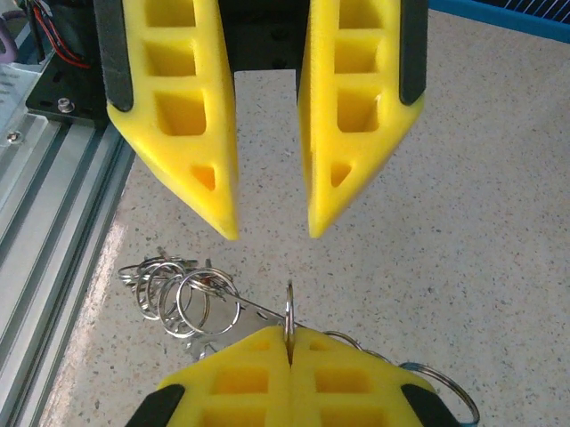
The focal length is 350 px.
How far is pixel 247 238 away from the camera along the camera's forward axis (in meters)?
0.300

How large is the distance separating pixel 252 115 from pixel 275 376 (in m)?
0.332

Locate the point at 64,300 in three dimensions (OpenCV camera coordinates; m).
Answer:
(-0.162, 0.061, 0.252)

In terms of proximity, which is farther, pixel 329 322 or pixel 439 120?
pixel 439 120

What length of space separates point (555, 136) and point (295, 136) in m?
0.351

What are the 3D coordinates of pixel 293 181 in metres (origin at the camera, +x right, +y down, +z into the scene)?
(0.007, -0.035, 0.337)

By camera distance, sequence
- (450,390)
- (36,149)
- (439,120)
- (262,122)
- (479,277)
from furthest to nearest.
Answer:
(439,120)
(262,122)
(479,277)
(36,149)
(450,390)

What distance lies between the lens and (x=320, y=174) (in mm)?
81

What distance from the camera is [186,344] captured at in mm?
253

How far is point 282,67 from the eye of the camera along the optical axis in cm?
13.4

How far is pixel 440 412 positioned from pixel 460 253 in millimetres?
315

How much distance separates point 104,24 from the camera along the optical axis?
0.248 feet

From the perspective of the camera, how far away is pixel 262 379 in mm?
71

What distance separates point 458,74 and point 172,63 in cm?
49.5

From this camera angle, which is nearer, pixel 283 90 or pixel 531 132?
pixel 283 90

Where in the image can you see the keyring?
[289,311]

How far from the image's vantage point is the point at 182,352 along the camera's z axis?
9.83 inches

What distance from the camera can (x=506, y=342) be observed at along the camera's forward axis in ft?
0.986
